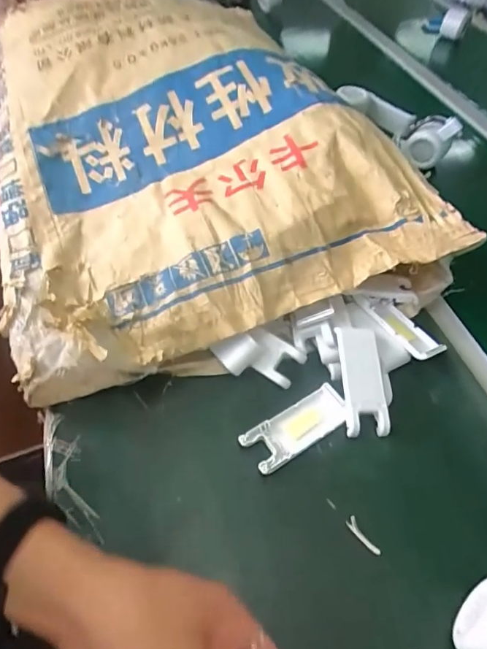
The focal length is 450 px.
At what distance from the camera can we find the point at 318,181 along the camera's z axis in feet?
1.54

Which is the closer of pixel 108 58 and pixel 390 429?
pixel 390 429

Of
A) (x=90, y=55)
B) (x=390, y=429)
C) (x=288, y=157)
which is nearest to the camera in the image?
(x=390, y=429)

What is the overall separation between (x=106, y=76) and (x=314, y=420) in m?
0.57

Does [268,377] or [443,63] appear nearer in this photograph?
[268,377]

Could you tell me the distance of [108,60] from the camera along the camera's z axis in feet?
2.14

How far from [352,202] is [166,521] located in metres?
0.35

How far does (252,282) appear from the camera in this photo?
44.7 cm

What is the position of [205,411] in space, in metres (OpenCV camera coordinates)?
(-0.035, 0.080, 0.421)

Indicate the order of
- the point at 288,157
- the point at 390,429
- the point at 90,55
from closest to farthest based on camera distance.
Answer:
1. the point at 390,429
2. the point at 288,157
3. the point at 90,55

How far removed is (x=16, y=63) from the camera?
2.280 feet

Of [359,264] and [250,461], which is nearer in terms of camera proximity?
[250,461]

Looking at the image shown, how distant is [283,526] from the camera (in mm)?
364

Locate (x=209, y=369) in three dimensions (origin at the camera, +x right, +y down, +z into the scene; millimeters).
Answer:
(-34, 44, 447)

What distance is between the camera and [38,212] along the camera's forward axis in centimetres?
51.1

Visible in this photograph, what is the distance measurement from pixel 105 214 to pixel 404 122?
0.55 metres

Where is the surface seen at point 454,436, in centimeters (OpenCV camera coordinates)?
(19.6, 10.4, 42.8)

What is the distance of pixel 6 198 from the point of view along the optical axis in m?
0.53

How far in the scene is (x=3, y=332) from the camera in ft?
1.37

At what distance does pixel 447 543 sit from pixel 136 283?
35.6 cm

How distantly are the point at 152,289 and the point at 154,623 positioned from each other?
0.29 meters

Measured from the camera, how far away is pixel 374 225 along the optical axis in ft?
1.56

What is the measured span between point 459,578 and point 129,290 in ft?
1.22
